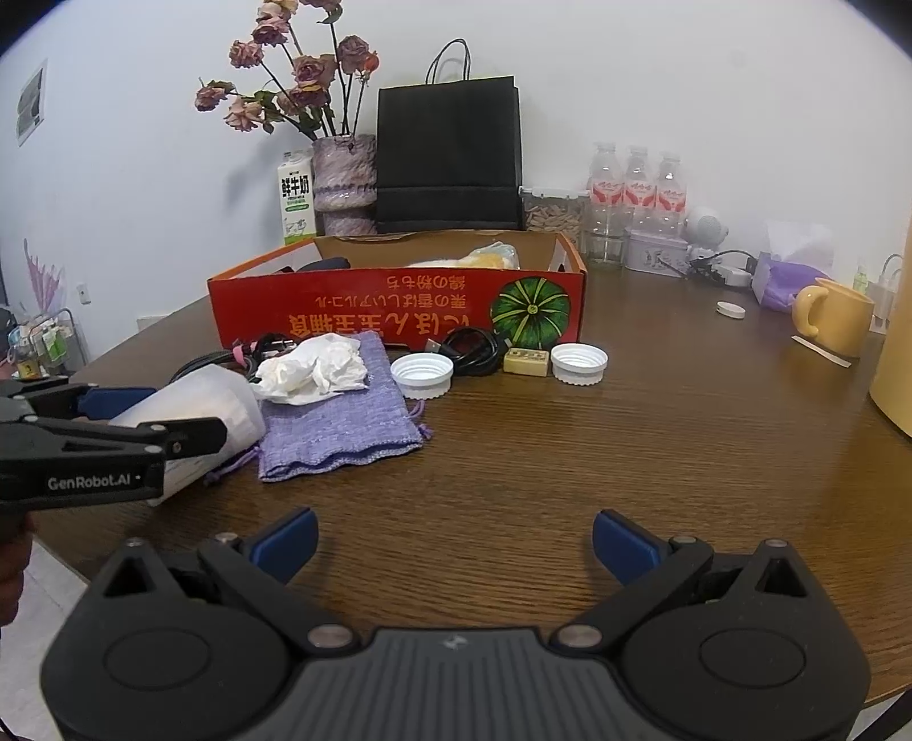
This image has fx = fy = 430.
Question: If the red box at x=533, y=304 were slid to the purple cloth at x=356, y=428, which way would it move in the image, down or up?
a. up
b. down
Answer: b

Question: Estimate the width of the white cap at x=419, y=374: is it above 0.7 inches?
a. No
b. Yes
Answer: b

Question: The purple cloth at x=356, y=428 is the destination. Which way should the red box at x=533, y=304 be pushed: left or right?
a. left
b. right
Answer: a

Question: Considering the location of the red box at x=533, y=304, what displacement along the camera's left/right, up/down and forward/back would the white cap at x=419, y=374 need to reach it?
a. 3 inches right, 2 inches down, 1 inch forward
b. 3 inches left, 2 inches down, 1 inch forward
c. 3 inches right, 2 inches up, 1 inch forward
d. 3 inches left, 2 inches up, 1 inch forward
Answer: c

